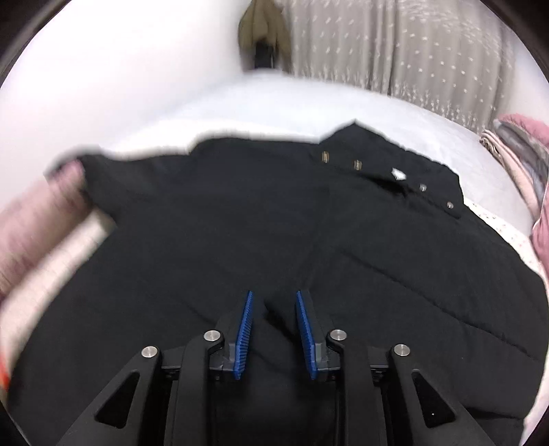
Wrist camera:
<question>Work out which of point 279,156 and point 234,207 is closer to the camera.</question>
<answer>Point 234,207, it seems.</answer>
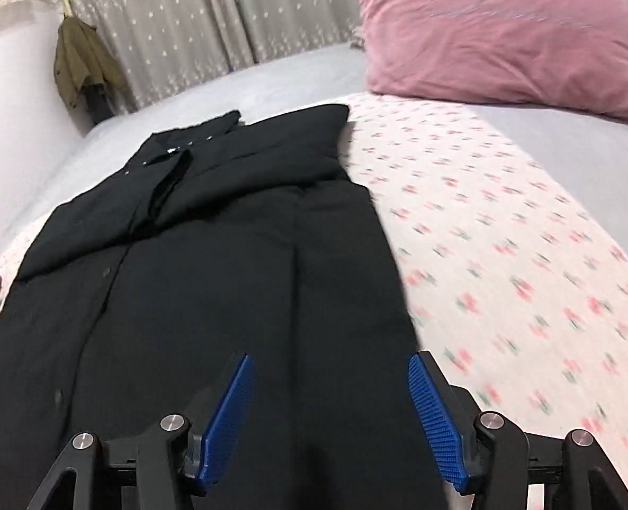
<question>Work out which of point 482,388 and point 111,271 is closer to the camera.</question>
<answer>Point 482,388, it seems.</answer>
